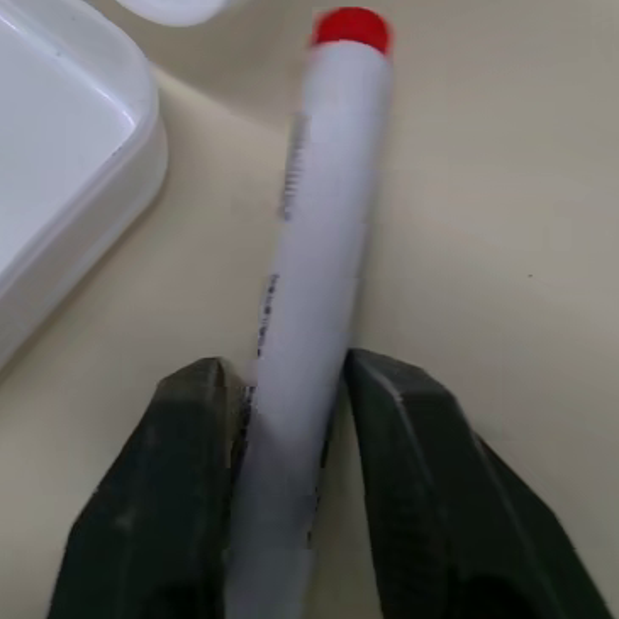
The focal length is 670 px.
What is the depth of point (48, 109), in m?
0.11
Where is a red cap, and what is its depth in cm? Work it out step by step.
Location: (350, 24)
Opposite edges: (316, 23), (388, 32)
Apparent size = √((388 - 316)² + (32 - 23)²) = 73 px
Real size ≈ 1.2 cm
Depth = focal length · real size / apparent size = 670 · 1.2 / 73 = 11.0 cm
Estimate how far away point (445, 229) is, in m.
0.11
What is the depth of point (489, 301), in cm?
10.6
